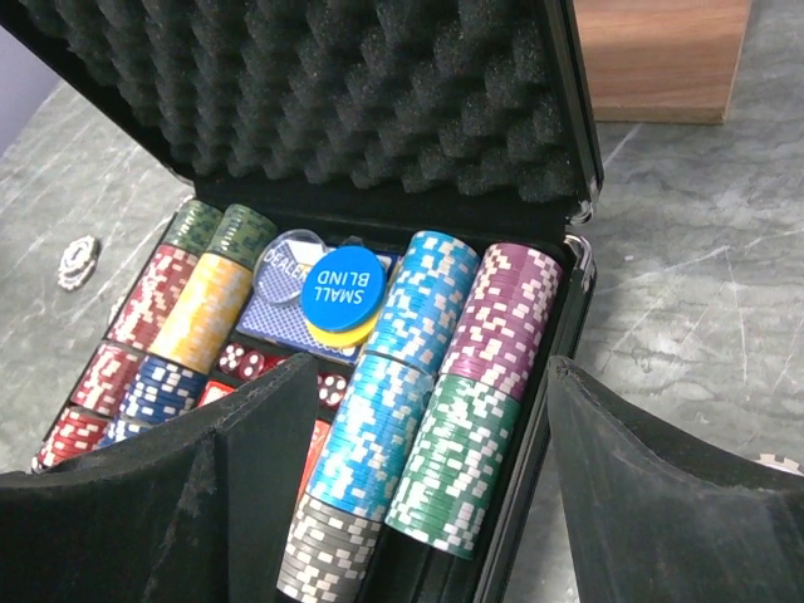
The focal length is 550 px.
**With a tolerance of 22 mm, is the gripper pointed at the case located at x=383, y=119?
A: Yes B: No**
B

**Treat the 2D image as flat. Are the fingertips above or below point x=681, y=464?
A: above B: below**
A

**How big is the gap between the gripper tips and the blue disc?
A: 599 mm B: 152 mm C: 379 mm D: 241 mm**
B

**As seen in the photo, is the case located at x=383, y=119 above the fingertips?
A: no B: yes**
B

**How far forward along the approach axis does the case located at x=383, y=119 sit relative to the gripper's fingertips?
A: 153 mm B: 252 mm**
A

